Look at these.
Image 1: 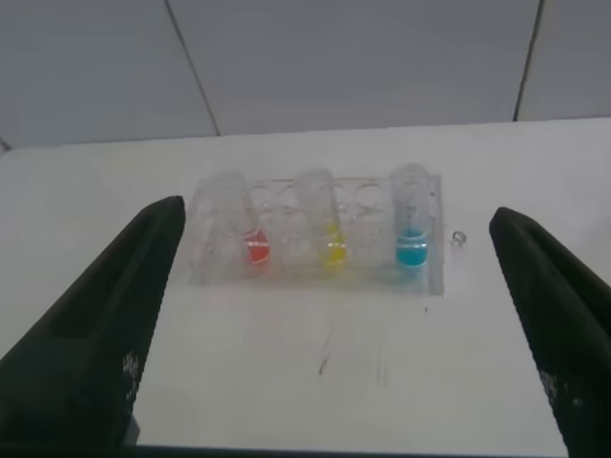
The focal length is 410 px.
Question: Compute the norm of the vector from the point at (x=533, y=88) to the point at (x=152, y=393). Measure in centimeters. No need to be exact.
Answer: Approximately 52 cm.

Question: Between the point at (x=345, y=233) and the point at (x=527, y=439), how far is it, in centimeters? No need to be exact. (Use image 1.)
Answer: approx 24 cm

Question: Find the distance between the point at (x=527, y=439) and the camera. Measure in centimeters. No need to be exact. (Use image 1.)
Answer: About 29 cm from the camera.

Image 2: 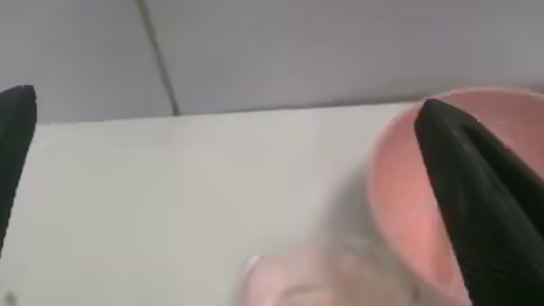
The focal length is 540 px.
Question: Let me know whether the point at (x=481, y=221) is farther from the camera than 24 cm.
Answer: no

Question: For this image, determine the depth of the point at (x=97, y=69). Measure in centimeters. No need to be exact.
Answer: It's 42 cm away.

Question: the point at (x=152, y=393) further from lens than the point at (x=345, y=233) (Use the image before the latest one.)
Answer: no

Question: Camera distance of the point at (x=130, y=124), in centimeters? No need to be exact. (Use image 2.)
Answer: Its depth is about 47 cm.

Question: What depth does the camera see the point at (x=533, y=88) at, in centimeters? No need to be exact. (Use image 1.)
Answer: 48 cm, roughly.

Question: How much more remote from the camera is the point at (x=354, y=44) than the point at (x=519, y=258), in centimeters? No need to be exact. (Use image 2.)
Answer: 32 cm, approximately.

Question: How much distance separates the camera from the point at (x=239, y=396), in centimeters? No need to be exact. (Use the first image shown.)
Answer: That's 35 cm.

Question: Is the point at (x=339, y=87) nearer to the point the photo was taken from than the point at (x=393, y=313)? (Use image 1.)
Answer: no

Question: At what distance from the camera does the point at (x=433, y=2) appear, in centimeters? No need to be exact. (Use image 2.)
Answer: Depth: 38 cm.

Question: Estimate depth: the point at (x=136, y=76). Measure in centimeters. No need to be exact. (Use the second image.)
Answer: Roughly 43 cm from the viewpoint.

